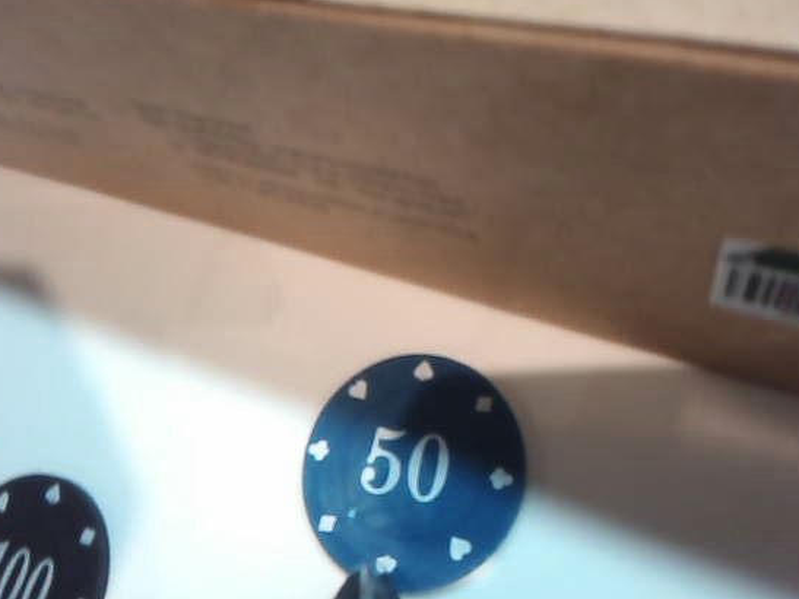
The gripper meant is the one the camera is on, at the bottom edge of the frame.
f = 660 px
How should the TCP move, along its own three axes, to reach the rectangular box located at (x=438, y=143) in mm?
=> right by 9 mm, then up by 59 mm, then forward by 12 mm
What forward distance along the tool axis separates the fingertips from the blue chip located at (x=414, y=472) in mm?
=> roughly 19 mm
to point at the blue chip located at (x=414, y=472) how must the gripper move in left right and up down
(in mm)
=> right by 6 mm, then up by 1 mm
